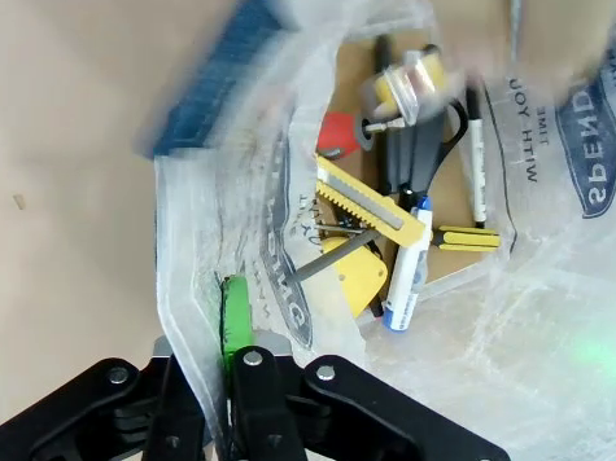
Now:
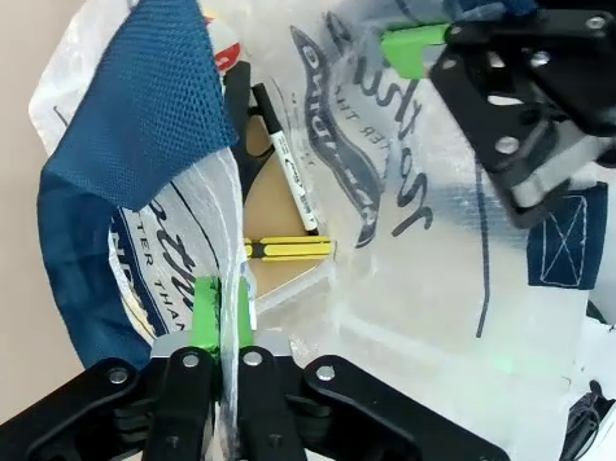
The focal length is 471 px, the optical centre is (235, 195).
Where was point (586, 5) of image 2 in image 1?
moved
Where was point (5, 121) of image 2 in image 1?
[148, 70]
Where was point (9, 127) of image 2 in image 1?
[152, 77]
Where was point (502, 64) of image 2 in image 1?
out of view
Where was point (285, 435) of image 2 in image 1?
on the gripper
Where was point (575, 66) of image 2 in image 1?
moved
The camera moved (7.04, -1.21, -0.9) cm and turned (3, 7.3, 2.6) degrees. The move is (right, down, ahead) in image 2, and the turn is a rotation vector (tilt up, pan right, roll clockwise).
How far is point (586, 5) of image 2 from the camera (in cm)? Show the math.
In image 1: it moved, so can't triangulate
Depth ≈ 10.3 cm
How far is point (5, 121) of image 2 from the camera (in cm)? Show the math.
In image 1: (148, 70)
Lens distortion: too large to triangulate
Depth ≈ 33.9 cm
